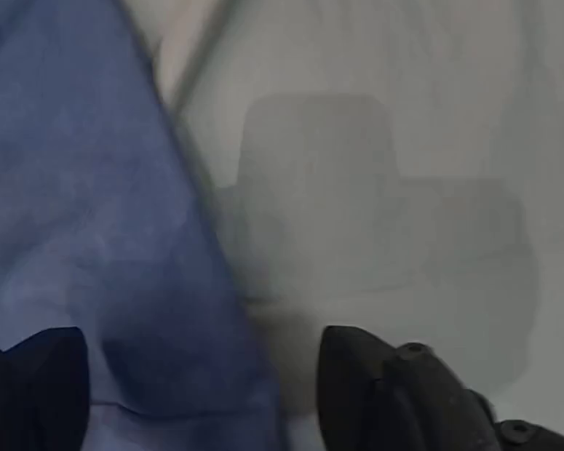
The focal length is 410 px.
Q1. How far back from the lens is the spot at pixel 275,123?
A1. 12.9 centimetres

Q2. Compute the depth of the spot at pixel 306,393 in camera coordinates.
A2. 12.0 centimetres

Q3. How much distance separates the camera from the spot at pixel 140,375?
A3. 11.8 centimetres

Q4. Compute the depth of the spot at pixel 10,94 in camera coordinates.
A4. 13.0 centimetres

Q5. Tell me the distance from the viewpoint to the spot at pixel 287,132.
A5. 12.9 centimetres

